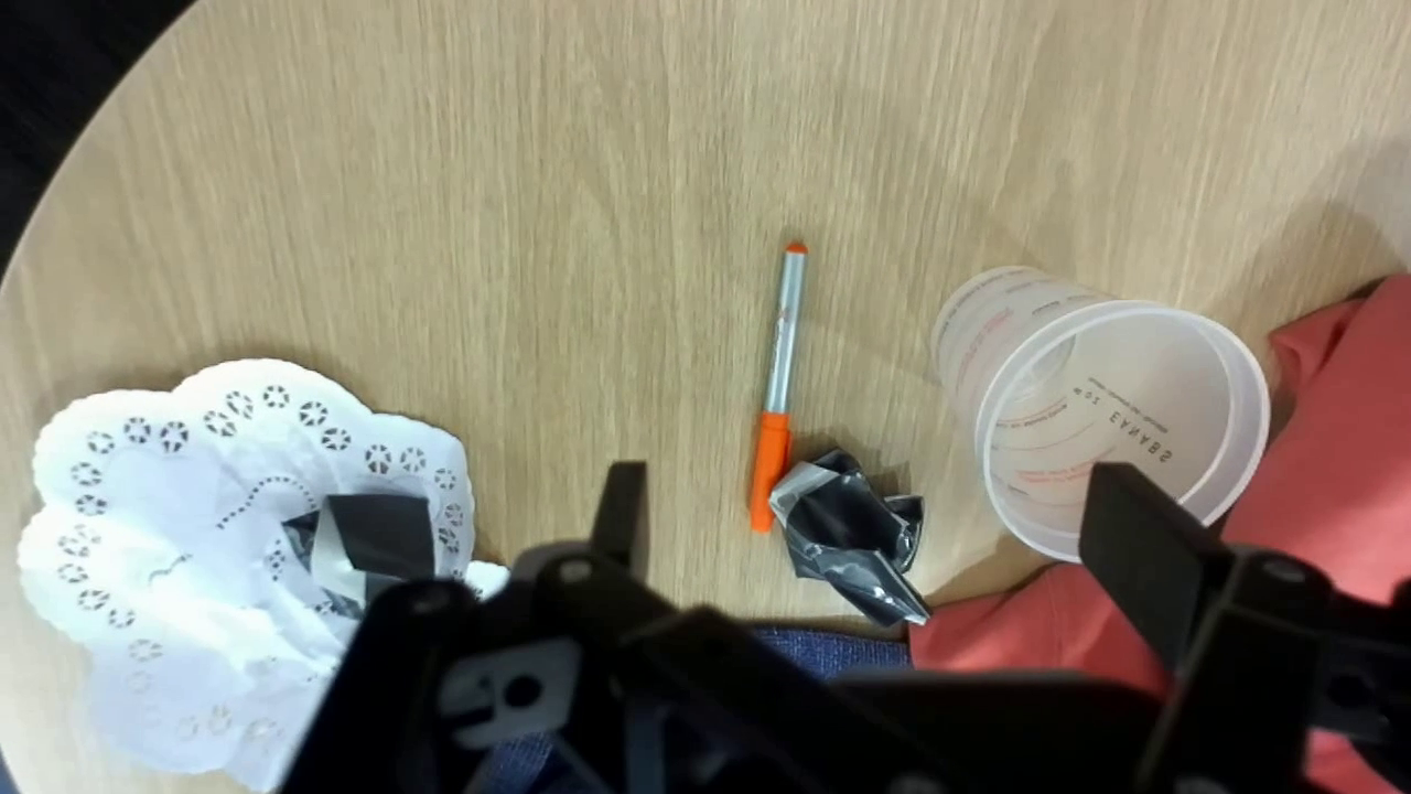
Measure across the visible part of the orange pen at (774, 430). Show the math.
Physical size ≈ 13.7 cm
Edge pixels: (760, 532), (802, 244)
Size in the image = √((802 - 760)² + (532 - 244)²) = 291 px
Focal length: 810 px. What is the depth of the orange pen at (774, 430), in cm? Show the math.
Distance from the camera = focal length × physical size / size in the image = 810 × 13.7 / 291 = 38.1 cm
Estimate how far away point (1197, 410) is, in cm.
29.1
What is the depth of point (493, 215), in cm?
33.0
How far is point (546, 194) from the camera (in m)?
0.33
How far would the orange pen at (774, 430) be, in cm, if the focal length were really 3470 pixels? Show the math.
Distance from the camera = focal length × physical size / size in the image = 3470 × 13.7 / 291 = 163.4 cm
